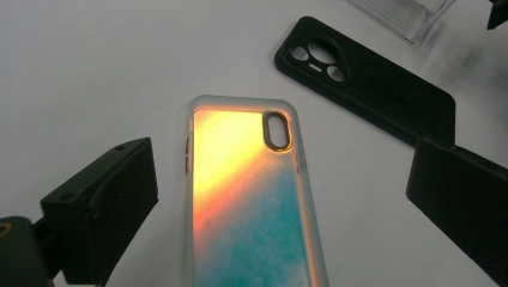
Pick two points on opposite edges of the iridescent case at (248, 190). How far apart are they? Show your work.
Physical span ≈ 7.5 cm
Edges: (191, 192), (310, 189)
Apparent span = √((310 − 191)² + (192 − 189)²) = 119 px
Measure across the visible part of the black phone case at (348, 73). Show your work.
Physical span ≈ 16.0 cm
Edges: (287, 39), (454, 133)
Apparent span = √((454 − 287)² + (133 − 39)²) = 192 px
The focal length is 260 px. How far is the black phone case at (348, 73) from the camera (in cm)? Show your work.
Distance from the camera = focal length × physical span ÷ apparent span = 260 × 16.0 ÷ 192 = 21.7 cm
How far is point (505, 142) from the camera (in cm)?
23.8
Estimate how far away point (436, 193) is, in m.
0.075
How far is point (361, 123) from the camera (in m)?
0.206
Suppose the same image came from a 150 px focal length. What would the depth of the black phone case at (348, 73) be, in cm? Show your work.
Distance from the camera = focal length × physical span ÷ apparent span = 150 × 16.0 ÷ 192 = 12.5 cm
